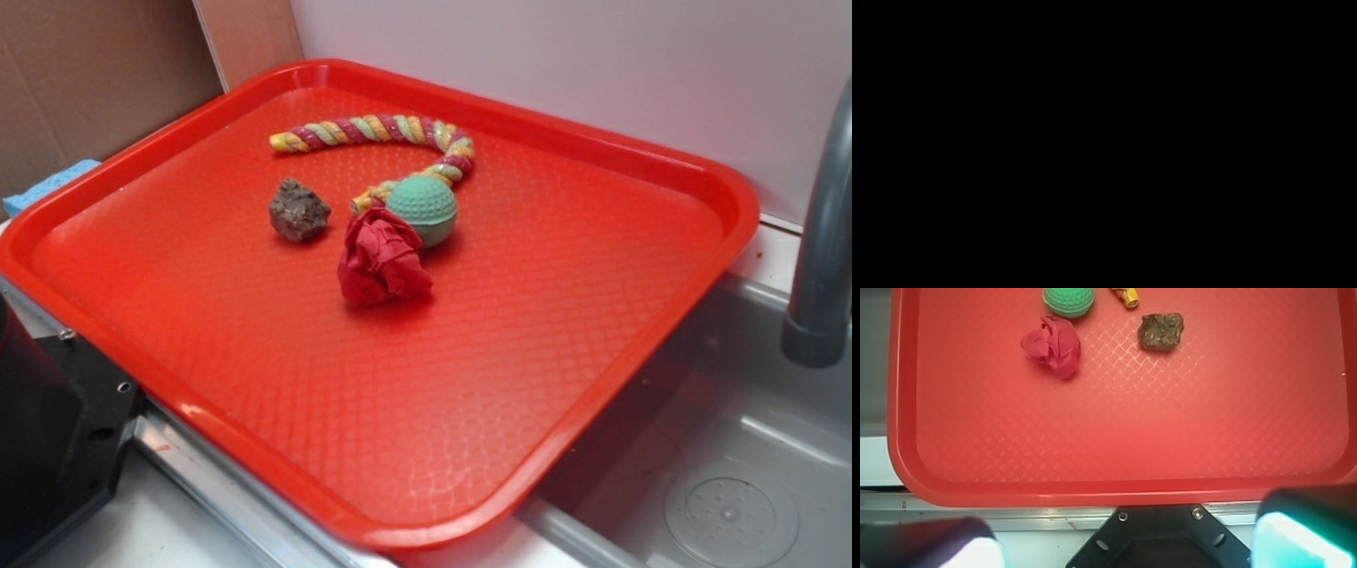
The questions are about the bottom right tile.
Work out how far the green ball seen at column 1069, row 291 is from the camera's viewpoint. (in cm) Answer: Roughly 25.0 cm.
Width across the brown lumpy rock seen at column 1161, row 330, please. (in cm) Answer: About 3.5 cm, judging by the image.
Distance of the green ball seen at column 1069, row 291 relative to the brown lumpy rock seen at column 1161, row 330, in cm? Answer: That's roughly 7.5 cm.
